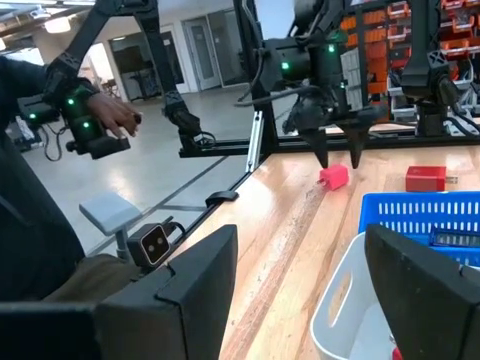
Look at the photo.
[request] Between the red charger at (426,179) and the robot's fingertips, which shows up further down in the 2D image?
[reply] the robot's fingertips
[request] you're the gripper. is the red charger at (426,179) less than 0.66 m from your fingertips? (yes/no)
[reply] yes
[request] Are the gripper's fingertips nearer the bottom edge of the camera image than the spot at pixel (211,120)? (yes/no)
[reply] yes
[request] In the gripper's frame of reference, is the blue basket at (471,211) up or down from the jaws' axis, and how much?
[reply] 10.2 cm down
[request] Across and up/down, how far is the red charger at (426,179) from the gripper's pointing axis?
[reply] 22.0 cm to the right, 10.7 cm down
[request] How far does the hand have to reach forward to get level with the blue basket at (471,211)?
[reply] 23.1 cm
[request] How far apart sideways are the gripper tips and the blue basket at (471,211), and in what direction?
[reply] 21.7 cm to the right
